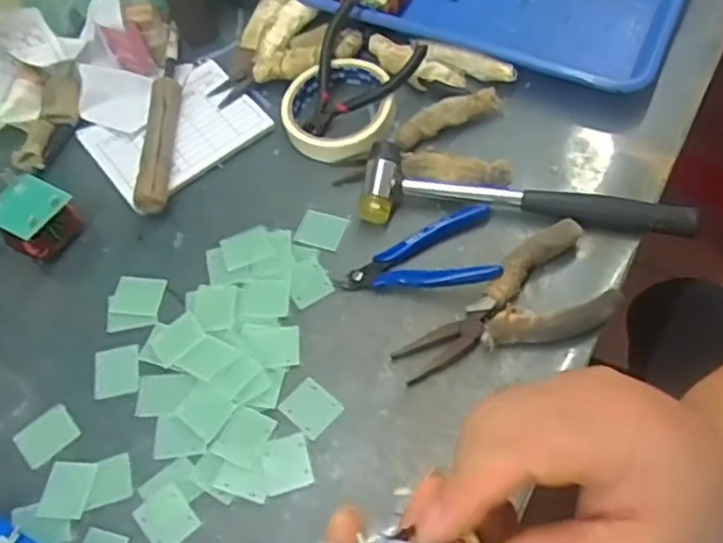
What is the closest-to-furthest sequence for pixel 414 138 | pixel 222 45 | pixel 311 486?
pixel 311 486
pixel 414 138
pixel 222 45

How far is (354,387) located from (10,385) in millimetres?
246

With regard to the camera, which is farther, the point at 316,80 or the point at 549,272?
the point at 316,80

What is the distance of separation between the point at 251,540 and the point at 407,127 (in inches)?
12.69

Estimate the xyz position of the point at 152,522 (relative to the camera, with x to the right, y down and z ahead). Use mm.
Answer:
(-129, 158, 455)

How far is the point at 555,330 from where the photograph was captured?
0.459 m

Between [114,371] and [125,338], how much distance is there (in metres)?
0.025

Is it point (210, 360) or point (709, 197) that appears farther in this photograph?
point (709, 197)

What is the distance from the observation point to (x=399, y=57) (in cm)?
58.8

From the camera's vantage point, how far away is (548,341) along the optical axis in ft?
1.523

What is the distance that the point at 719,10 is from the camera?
0.595 meters

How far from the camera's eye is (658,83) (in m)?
0.560

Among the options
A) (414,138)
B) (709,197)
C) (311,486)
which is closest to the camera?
(311,486)

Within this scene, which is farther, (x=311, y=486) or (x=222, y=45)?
(x=222, y=45)

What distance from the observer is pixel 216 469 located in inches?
18.24

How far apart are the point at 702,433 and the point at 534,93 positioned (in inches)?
15.66

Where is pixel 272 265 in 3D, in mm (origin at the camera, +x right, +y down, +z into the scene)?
(-64, -4, 528)

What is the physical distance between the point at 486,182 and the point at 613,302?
136mm

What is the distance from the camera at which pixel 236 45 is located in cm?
64.8

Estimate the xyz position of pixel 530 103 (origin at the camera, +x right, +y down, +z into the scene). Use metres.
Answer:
(0.144, -0.142, 0.576)

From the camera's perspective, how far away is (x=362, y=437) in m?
0.462

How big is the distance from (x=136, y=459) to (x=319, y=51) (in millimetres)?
351

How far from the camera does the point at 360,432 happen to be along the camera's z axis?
0.463 m
